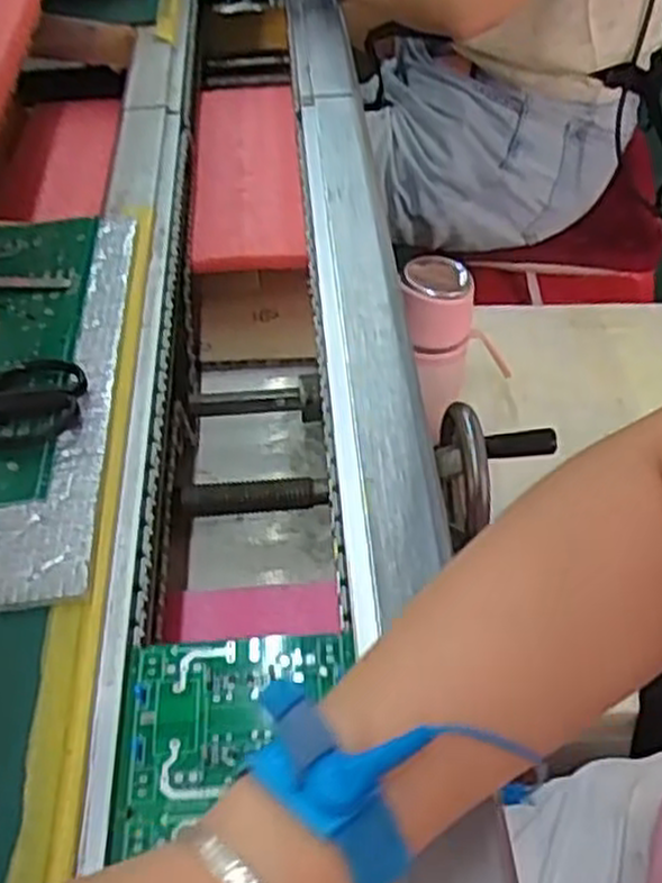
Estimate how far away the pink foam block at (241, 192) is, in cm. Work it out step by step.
Edge pixels: (240, 86), (248, 271)
True span ≈ 16.2 cm
Apparent span = √((248 − 240)² + (271 − 86)²) = 185 px
Focal length ≈ 880 px
Depth = focal length × true span ÷ apparent span = 880 × 16.2 ÷ 185 = 77.1 cm
